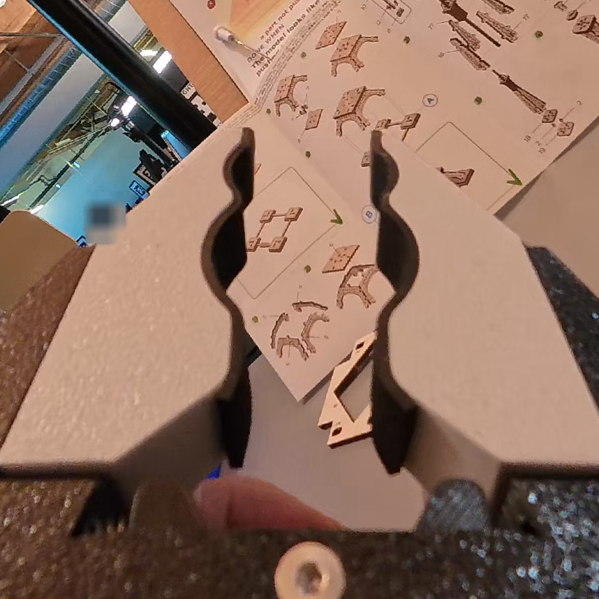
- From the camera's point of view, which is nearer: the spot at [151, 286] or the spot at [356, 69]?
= spot at [151, 286]
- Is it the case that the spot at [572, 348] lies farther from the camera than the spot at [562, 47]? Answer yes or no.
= no
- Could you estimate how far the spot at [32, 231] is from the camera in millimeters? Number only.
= 1758
